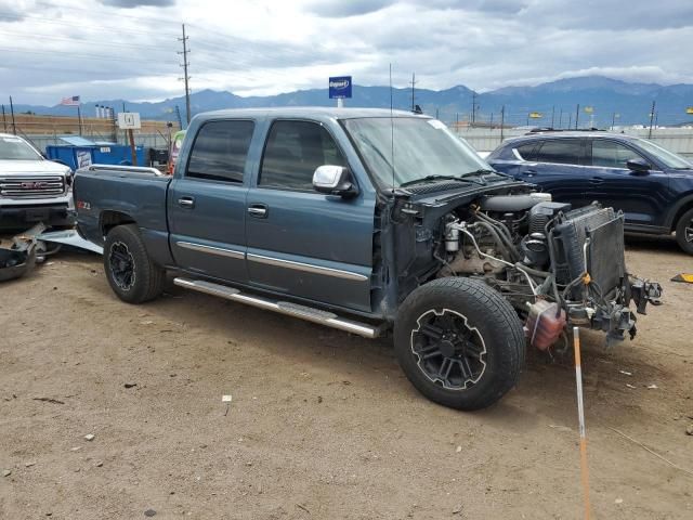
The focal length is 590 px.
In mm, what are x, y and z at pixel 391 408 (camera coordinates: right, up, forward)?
(291, -963, 3850)

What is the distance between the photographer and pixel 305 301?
4.59 m

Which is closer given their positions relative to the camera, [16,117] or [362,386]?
[362,386]

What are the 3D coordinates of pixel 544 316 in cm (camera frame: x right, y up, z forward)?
(116, -33, 349)

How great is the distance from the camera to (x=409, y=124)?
4.86 meters

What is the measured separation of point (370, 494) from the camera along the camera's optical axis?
9.78 ft

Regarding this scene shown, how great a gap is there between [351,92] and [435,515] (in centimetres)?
1165

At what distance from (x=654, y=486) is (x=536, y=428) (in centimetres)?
73

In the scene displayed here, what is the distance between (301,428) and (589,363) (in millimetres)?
2309

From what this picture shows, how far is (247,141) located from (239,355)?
68.3 inches

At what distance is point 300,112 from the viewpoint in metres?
4.61

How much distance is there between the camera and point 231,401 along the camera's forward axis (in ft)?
13.1

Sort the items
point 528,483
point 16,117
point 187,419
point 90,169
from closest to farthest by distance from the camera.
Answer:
1. point 528,483
2. point 187,419
3. point 90,169
4. point 16,117

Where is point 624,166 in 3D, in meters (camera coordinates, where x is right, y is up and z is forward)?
(4.05, 1.37, 8.67)

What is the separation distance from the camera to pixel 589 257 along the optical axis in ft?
12.1

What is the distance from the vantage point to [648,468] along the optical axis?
3.18 m

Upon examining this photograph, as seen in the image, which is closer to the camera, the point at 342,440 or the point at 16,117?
the point at 342,440

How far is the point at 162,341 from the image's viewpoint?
509 cm

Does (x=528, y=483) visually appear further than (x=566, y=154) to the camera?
No

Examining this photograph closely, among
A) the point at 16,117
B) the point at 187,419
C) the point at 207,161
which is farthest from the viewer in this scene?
the point at 16,117

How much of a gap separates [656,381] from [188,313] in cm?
409

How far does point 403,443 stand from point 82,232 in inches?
188

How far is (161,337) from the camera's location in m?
5.19
